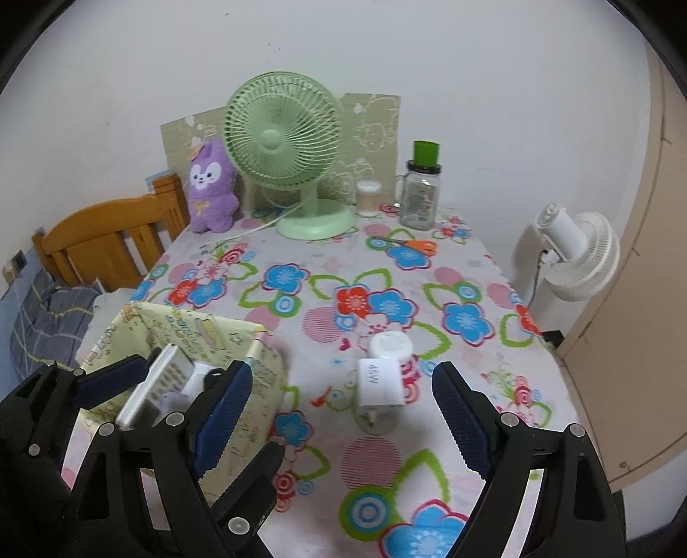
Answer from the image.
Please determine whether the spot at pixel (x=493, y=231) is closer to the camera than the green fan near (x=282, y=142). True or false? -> False
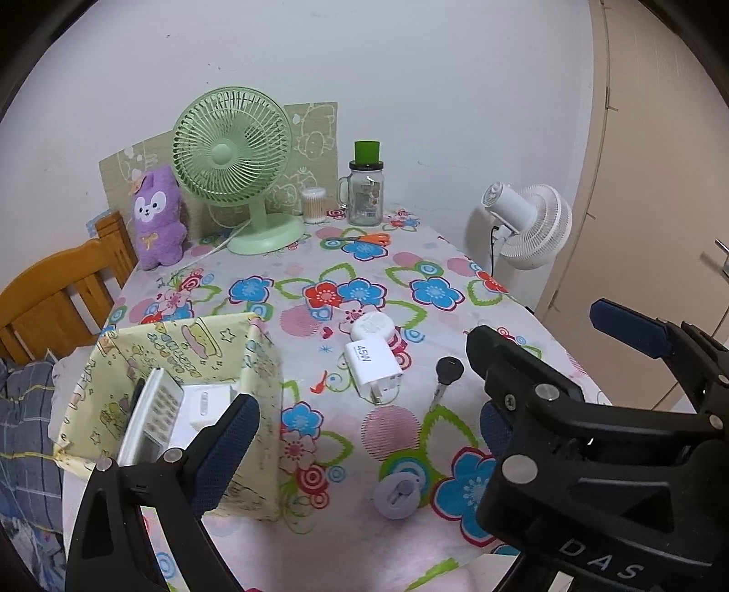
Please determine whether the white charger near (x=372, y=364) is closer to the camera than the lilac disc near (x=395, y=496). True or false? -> False
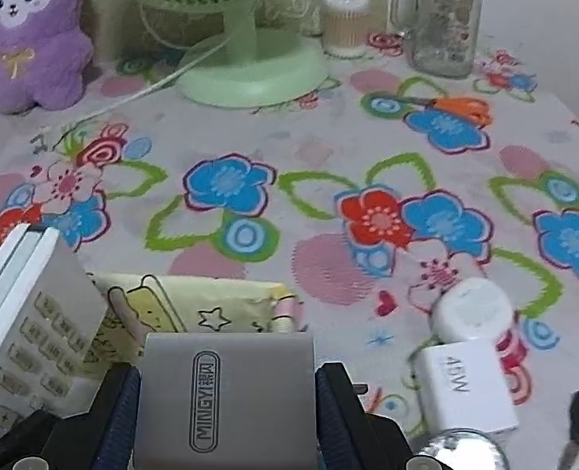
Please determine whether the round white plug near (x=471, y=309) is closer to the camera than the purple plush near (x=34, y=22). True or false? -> True
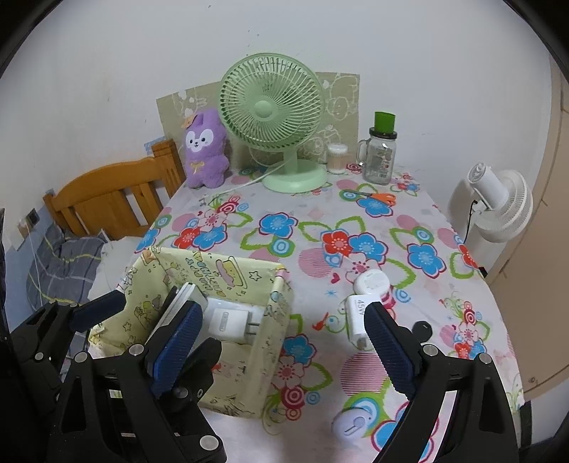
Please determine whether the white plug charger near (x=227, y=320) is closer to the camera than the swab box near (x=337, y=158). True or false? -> True
